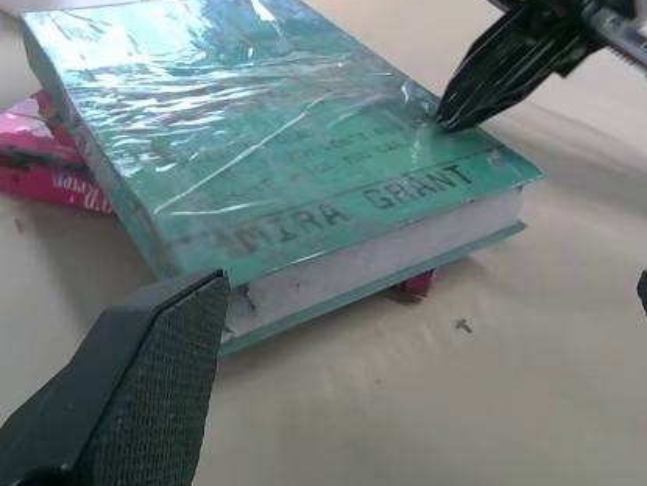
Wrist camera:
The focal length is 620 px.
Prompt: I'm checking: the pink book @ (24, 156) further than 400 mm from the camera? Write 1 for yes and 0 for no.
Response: 0

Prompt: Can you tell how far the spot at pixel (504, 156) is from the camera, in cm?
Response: 27.5 cm

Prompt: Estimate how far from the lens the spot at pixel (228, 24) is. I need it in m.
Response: 0.349 m

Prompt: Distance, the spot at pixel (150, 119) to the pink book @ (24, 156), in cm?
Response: 7.2 cm

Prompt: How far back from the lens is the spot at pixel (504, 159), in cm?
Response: 27.2 cm

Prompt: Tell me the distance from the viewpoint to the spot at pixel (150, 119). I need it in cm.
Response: 26.7 cm

